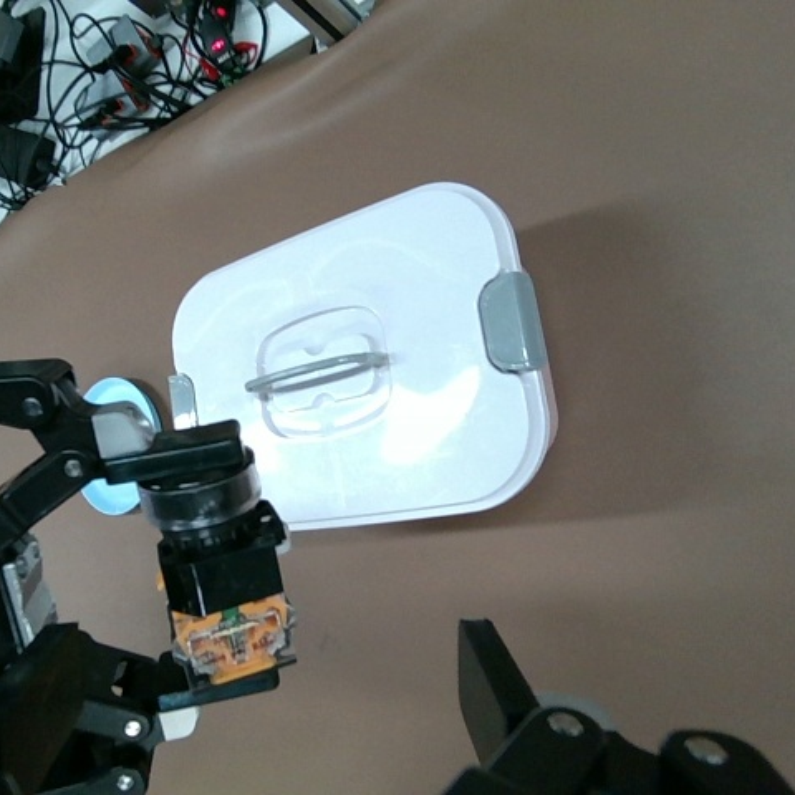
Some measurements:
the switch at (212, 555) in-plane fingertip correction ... left 0.018 m; up 0.012 m
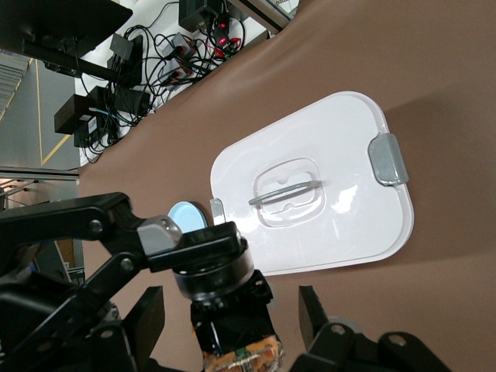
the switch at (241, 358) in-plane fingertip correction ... right 0.007 m; down 0.009 m
